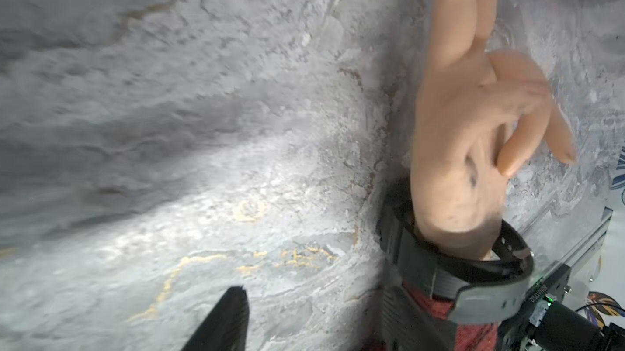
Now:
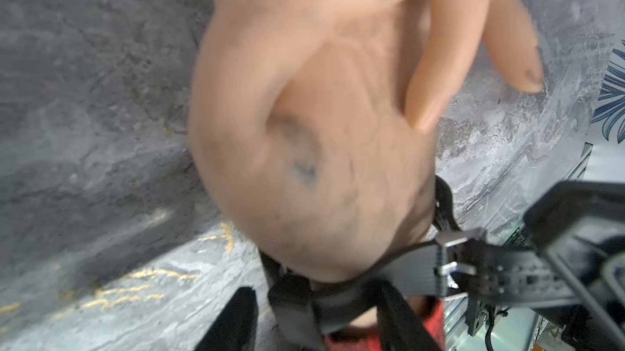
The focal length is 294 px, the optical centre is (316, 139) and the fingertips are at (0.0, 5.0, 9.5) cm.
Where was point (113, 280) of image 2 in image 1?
[302, 249]
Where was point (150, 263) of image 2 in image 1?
[319, 243]
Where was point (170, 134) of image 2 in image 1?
[344, 167]
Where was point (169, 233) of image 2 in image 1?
[331, 226]
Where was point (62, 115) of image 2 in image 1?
[308, 152]
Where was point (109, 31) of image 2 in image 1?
[335, 111]
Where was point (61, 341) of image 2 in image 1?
[273, 281]
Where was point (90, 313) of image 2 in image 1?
[288, 267]
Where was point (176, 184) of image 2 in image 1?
[340, 196]
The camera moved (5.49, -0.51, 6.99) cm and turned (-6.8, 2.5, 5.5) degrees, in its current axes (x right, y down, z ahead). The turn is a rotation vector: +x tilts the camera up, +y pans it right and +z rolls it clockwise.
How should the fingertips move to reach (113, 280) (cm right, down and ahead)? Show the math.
Same point in image 1: (302, 249)
Lens distortion: small
With the camera's turn undone = (302, 249) rotated by (6.8, -2.5, -5.5) degrees = (298, 212)
Parallax in x = 298 - 113 = 185 px
Pixels from centre = 298 - 316 = -18 px
Depth = (focal length * move right - pixels from centre * move ahead) / parallax = (294 * 5.49 - (-18) * 6.99) / 185 = (1614.06 - (-125.82)) / 185 = 1739.88 / 185 = 9.4 cm
Right of the camera ≈ -6.5 cm
Down from the camera ≈ 4.3 cm
From the fingertips = (right, down, depth) - fingertips = (-6.5, 4.3, 9.4) - (0.0, 5.0, 9.5) = (-6.5, -0.7, -0.1) cm
Would the fingertips close on that exact spot? no
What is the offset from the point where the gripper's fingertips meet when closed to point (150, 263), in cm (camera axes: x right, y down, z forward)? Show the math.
Same point in image 1: (319, 243)
Lens distortion: small
With the camera's turn undone = (319, 243) rotated by (6.8, -2.5, -5.5) degrees = (314, 205)
Parallax in x = 314 - 150 = 164 px
Pixels from centre = 314 - 316 = -2 px
Depth = (focal length * move right - pixels from centre * move ahead) / parallax = (294 * 5.49 - (-2) * 6.99) / 164 = (1614.06 - (-13.98)) / 164 = 1628.04 / 164 = 9.9 cm
Right of the camera ≈ -5.6 cm
Down from the camera ≈ 3.9 cm
From the fingertips = (right, down, depth) - fingertips = (-5.6, 3.9, 9.9) - (0.0, 5.0, 9.5) = (-5.6, -1.1, 0.4) cm
Would the fingertips close on that exact spot? no
